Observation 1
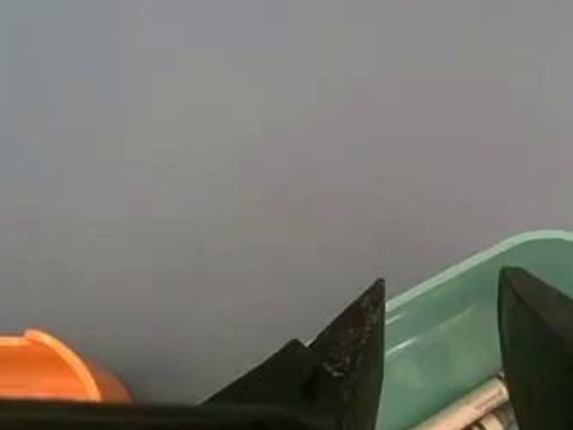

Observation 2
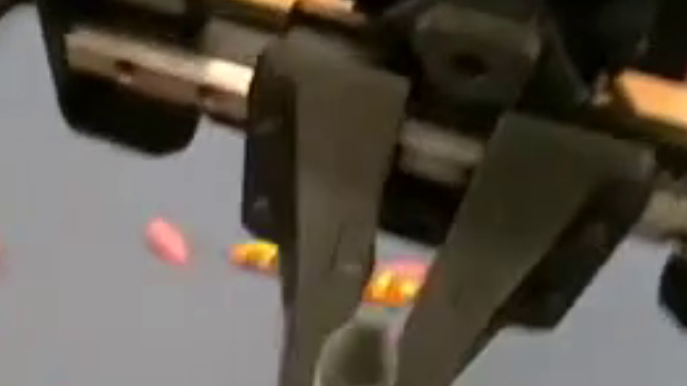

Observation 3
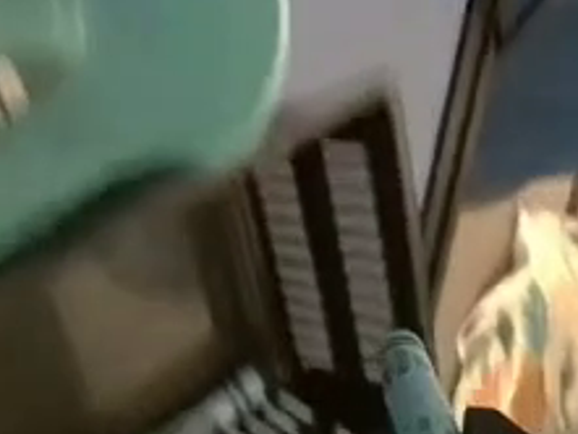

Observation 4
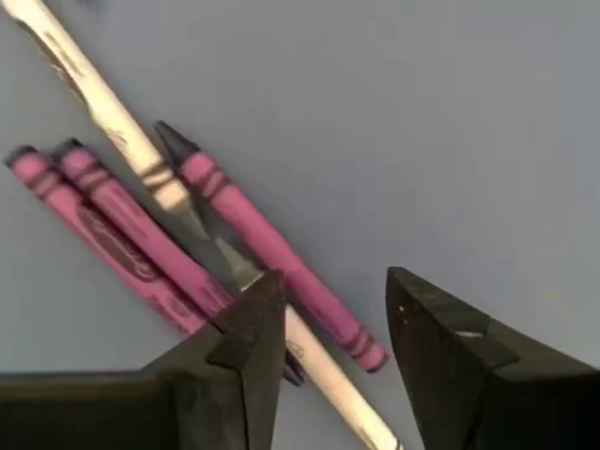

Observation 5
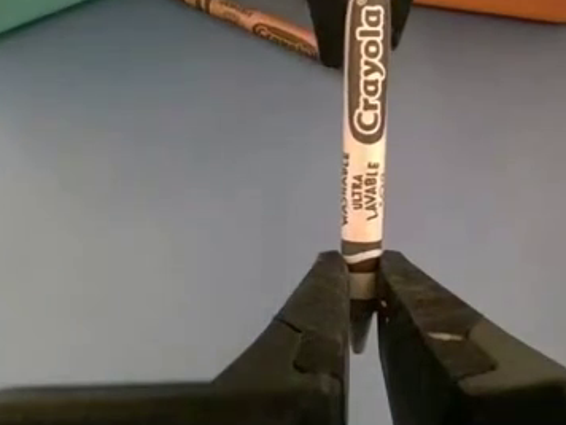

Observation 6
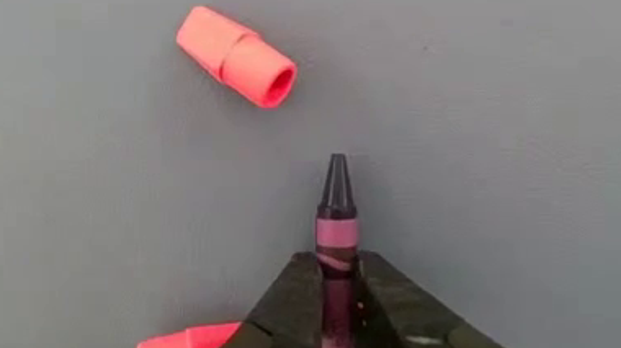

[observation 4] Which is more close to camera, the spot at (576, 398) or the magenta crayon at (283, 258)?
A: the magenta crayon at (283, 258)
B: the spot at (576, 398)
B
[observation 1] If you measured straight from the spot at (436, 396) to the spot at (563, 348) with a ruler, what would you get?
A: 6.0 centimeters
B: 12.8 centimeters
B
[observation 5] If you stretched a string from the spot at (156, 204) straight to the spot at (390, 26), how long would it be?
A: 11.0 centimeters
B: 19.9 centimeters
A
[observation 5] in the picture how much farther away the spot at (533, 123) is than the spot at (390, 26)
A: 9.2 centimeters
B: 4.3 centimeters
A
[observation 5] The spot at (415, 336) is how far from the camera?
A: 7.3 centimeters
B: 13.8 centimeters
A
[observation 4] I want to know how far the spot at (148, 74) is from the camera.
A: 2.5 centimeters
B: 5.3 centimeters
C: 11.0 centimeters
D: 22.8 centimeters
C
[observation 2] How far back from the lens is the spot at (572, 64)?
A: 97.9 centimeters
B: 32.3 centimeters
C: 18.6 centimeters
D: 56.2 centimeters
C
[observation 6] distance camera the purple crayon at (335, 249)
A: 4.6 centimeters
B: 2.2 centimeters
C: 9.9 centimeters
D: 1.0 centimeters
C
